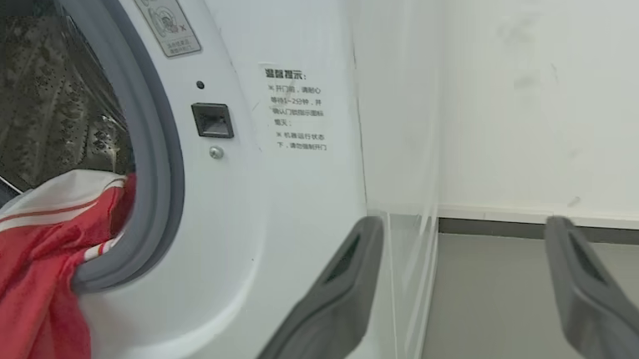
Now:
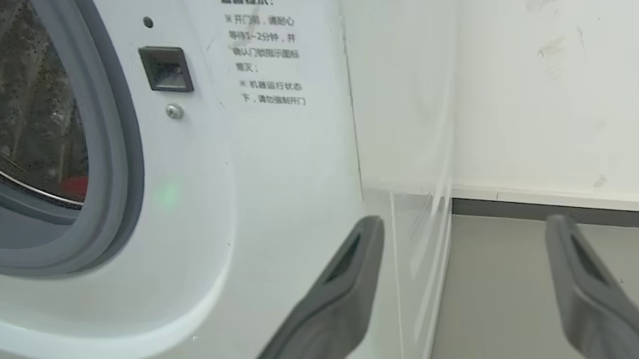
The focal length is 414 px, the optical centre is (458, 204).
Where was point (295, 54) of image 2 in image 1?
[320, 113]
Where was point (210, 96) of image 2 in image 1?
[250, 142]
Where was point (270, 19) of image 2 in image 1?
[302, 89]
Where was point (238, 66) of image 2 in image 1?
[276, 121]
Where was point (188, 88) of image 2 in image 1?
[229, 134]
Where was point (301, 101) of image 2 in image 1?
[323, 147]
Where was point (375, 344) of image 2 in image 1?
[374, 349]
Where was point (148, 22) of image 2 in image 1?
[200, 85]
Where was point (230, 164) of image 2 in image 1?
[262, 194]
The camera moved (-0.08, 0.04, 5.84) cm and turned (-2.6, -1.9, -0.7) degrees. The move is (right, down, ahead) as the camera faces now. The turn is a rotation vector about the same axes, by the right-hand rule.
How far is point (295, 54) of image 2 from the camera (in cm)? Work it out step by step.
Match in image 1: (320, 113)
Lens distortion: small
Corrected for the turn = (320, 113) rotated by (2.6, 1.9, 0.7) degrees = (335, 93)
Disparity in x = 335 - 295 = 40 px
Pixels from centre = 335 - 458 = -123 px
Depth = (focal length · move right - pixels from centre · move ahead) / disparity = (414 · (-0.08) - (-123) · 5.84) / 40 = (-33.12 - (-718.32)) / 40 = 685.2 / 40 = 17.1 cm
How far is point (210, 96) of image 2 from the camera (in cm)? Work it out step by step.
Match in image 1: (250, 142)
Lens distortion: small
Corrected for the turn = (250, 142) rotated by (2.6, 1.9, 0.7) degrees = (266, 121)
Disparity in x = 266 - 210 = 56 px
Pixels from centre = 266 - 458 = -192 px
Depth = (focal length · move right - pixels from centre · move ahead) / disparity = (414 · (-0.08) - (-192) · 5.84) / 56 = (-33.12 - (-1121.28)) / 56 = 1088.16 / 56 = 19.4 cm
